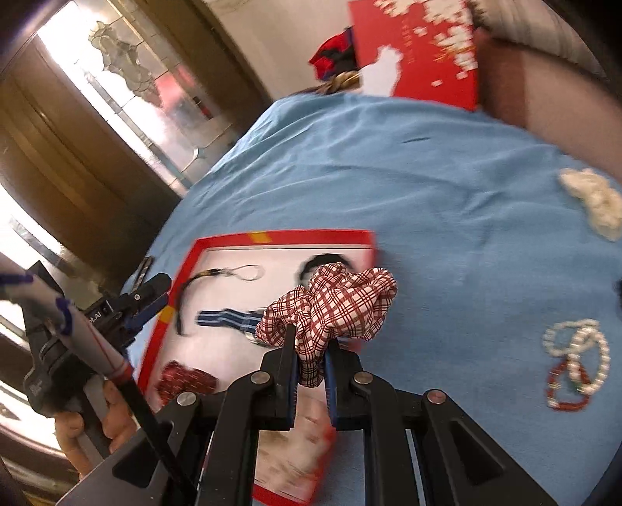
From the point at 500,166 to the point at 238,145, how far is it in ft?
1.843

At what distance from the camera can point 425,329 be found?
0.176 m

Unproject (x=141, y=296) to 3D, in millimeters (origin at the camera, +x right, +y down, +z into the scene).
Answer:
(-135, 23, 160)

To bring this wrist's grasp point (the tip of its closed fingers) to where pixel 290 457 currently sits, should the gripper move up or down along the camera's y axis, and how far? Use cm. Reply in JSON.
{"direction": "down", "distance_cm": 9.1}

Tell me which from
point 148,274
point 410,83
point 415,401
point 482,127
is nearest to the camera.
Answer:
point 415,401

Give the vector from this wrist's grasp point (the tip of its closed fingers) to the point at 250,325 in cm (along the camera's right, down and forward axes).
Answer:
(-5.6, 2.0, 9.5)

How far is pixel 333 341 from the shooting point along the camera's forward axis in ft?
0.325

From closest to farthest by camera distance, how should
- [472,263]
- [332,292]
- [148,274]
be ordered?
[332,292] → [472,263] → [148,274]

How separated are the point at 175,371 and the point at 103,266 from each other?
0.726 metres

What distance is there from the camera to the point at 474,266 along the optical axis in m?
0.180

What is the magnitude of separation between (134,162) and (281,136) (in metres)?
0.554

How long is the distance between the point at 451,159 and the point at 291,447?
14.03 inches

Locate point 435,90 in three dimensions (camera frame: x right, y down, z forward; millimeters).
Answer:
(223, -308, 282)

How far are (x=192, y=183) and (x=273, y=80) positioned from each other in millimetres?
569

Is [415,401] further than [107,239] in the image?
No

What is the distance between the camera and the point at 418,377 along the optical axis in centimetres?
15.9

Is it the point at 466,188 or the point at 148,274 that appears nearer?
the point at 466,188

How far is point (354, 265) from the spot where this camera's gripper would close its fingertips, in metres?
0.113

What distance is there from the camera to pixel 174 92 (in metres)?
0.580

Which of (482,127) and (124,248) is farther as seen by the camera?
(124,248)

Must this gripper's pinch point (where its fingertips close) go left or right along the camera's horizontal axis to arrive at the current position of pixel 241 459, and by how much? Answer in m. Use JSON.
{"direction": "left", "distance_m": 0.017}

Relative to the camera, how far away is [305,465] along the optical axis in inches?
4.64

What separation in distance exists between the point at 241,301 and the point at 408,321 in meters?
0.177

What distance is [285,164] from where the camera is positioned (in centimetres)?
39.5

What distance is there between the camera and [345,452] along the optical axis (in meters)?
0.147

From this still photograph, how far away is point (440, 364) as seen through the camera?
0.513 feet

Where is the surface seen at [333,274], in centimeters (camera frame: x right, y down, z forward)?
(1.4, 0.3, 12.4)
